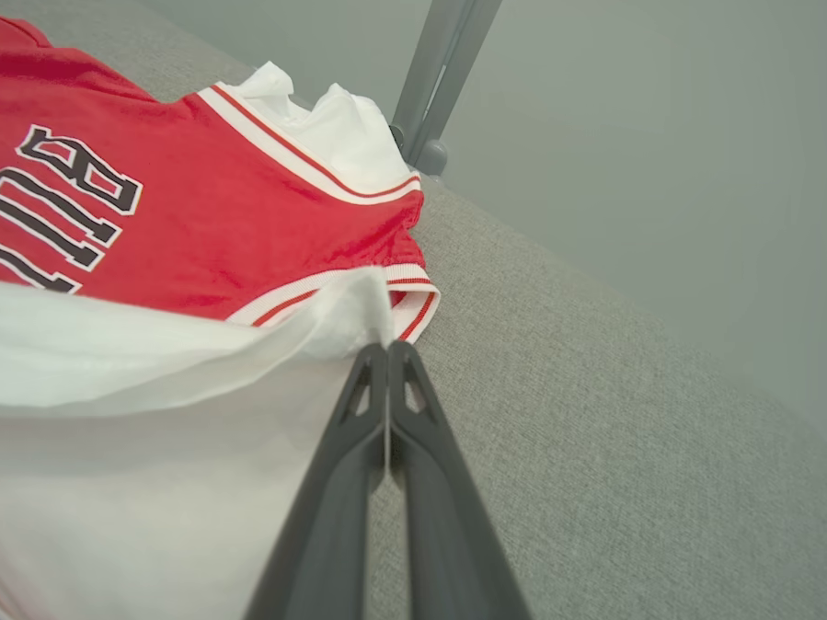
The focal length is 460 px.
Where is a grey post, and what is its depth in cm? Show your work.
Position in the image: (440, 73)
Endpoints: (410, 62), (464, 81)
Size in the image = √((464 - 410)² + (81 - 62)²) = 57 px
Real size ≈ 7.4 cm
Depth = focal length · real size / size in the image = 460 · 7.4 / 57 = 59.7 cm
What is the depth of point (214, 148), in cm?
25.5
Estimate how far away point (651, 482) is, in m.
0.226
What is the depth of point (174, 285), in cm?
19.8
